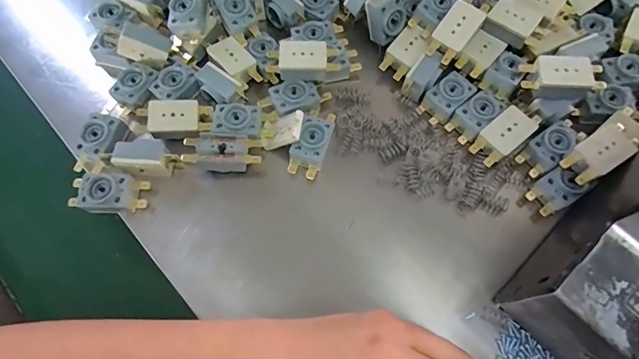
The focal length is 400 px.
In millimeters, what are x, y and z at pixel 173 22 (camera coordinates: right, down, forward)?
(-121, -130, 327)

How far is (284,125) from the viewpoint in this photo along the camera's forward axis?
315 mm

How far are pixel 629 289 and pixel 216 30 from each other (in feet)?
1.116

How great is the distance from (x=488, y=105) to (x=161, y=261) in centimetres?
27.9

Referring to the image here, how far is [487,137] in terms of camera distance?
1.002 ft

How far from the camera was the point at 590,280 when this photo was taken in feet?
0.672

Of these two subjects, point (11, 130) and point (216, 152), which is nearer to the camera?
point (216, 152)

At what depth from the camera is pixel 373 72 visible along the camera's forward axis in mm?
361

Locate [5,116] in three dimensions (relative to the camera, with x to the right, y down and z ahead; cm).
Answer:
(-38.9, -7.8, 48.9)

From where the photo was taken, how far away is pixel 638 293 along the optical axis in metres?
0.200

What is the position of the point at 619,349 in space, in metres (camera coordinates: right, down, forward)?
(0.146, 0.083, 0.192)

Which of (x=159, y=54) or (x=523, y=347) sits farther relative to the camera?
(x=159, y=54)

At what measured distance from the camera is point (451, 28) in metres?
0.316

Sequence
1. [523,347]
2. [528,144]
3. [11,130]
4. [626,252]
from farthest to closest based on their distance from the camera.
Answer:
[11,130], [528,144], [523,347], [626,252]

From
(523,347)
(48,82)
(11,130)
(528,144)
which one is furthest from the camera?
(11,130)

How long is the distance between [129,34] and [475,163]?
296mm

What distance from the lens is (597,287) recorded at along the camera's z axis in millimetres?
203

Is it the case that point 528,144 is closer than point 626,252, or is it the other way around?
point 626,252

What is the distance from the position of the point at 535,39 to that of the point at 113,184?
1.176ft

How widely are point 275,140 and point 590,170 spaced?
23.0cm

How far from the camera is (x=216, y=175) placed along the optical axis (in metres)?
0.316

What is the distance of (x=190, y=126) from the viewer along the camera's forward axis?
307 mm

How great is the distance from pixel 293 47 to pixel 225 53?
0.059 m
